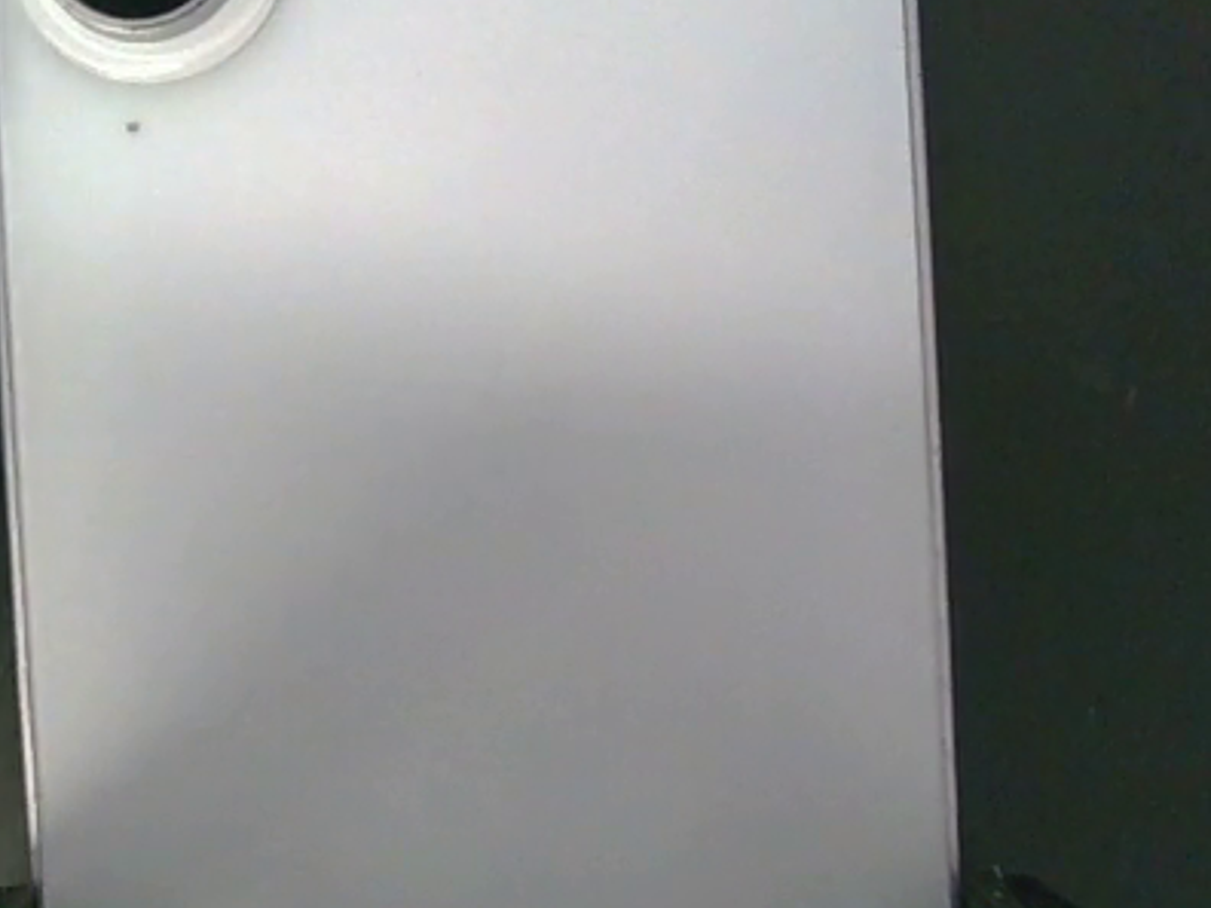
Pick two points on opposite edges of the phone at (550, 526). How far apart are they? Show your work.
Physical size ≈ 6.8 cm
Edge pixels: (16, 554), (938, 506)
Apparent size = √((938 - 16)² + (554 - 506)²) = 923 px
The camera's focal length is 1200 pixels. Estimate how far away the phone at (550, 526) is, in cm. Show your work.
Distance from the camera = focal length × physical size / apparent size = 1200 × 6.8 / 923 = 8.8 cm
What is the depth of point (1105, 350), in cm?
9.4
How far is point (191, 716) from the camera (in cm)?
8.7
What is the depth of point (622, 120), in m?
0.086
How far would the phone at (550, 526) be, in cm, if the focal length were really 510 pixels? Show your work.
Distance from the camera = focal length × physical size / apparent size = 510 × 6.8 / 923 = 3.8 cm
